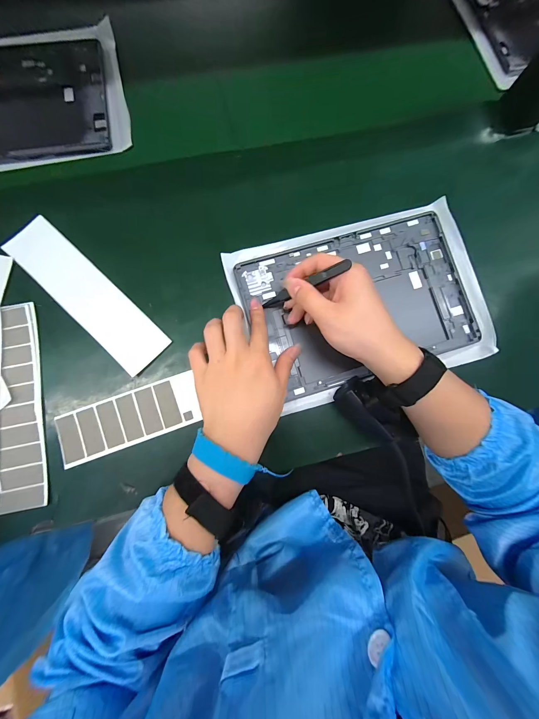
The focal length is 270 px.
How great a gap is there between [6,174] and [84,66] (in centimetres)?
18.0

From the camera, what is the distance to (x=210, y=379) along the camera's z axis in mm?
254

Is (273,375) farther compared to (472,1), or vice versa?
(472,1)

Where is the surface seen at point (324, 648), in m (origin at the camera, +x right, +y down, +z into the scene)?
(0.037, 0.192, 0.178)

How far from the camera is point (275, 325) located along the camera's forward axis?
31.0 cm

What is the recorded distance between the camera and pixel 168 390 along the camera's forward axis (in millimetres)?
301

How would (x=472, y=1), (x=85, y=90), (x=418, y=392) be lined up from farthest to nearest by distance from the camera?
(x=472, y=1), (x=85, y=90), (x=418, y=392)

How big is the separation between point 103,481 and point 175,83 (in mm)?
508

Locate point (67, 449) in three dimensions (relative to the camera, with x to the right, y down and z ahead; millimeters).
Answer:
(-217, 97, 288)

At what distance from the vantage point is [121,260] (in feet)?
1.02

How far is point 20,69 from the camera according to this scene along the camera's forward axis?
0.34 m

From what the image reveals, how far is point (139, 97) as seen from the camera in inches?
13.72

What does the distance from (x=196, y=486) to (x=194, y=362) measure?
112mm

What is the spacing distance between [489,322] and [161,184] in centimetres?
42.5

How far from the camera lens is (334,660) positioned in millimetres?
178

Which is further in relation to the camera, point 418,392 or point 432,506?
point 432,506

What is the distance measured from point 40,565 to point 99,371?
19.72 inches

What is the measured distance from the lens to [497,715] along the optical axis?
13.9 centimetres

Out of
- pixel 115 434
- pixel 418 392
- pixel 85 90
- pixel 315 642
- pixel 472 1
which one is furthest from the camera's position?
pixel 472 1

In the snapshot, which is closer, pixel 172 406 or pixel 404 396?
pixel 404 396

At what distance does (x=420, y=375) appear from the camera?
23.6cm

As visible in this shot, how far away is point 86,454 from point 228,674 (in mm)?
232

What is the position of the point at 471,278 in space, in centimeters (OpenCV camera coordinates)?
(24.0, -9.6, 32.0)
